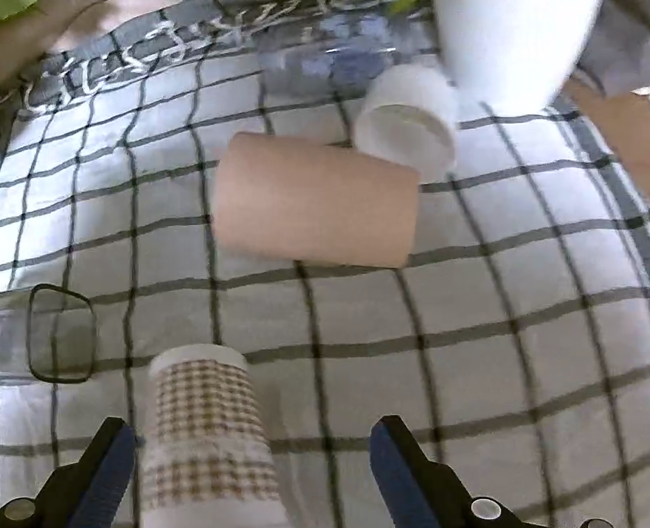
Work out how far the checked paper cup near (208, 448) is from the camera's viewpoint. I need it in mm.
The depth is 157 millimetres.
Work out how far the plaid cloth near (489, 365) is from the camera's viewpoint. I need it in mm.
The depth is 224 millimetres.
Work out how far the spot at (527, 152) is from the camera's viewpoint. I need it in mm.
The depth is 296 millimetres.
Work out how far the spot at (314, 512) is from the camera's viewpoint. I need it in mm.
The depth is 192 millimetres.
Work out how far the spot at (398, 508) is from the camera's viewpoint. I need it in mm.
The depth is 88 millimetres.
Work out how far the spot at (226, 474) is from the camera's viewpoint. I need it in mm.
The depth is 152 millimetres.
